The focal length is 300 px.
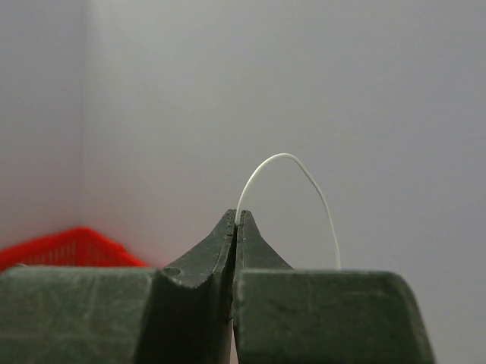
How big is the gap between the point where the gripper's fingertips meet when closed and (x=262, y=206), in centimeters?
41.2

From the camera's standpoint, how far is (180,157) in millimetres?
633

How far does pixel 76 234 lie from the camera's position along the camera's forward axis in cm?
82.1

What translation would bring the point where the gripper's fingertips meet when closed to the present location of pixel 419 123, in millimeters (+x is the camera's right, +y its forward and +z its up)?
(241, 259, 97)

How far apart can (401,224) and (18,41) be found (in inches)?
31.24

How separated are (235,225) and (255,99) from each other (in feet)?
1.423

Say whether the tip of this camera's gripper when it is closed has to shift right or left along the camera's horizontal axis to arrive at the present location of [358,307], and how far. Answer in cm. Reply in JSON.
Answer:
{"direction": "right", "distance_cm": 1.7}

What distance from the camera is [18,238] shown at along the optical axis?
71.9 cm

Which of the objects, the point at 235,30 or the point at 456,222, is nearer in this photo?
the point at 456,222

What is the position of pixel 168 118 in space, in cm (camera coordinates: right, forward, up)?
(-16.9, 62.6, 13.0)

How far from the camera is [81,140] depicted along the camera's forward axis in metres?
0.779

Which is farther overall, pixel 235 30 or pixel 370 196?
pixel 235 30

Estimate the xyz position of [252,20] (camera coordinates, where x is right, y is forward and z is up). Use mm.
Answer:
(8, 494, 268)

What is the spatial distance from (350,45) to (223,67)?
222 millimetres

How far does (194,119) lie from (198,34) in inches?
6.17

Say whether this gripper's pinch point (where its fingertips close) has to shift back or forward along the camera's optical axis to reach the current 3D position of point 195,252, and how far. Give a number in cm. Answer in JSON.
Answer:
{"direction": "back", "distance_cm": 5.8}

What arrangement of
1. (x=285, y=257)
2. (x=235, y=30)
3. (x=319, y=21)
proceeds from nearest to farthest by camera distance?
1. (x=319, y=21)
2. (x=235, y=30)
3. (x=285, y=257)

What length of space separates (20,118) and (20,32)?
17.5 centimetres

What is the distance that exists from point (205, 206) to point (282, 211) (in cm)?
17.4

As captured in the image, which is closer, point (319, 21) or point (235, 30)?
point (319, 21)

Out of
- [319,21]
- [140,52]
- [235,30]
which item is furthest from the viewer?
[140,52]

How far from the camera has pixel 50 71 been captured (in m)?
0.663

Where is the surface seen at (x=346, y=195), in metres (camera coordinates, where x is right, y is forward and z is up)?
(0.157, 0.476, -0.024)

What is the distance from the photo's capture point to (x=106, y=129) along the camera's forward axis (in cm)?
72.6

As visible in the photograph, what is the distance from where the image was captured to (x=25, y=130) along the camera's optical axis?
65.9 cm

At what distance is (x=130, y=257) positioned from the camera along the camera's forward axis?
0.757 m

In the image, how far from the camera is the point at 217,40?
533 millimetres
